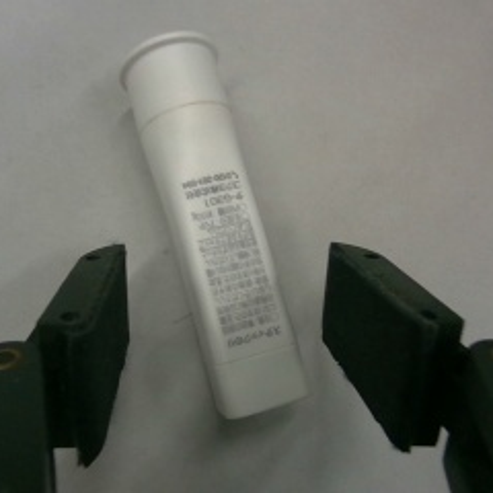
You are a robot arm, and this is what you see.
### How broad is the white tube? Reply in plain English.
Something like 0.020 metres.

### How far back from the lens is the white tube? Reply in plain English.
Roughly 0.100 metres from the viewpoint.

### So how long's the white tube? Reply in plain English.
Around 0.088 metres long.

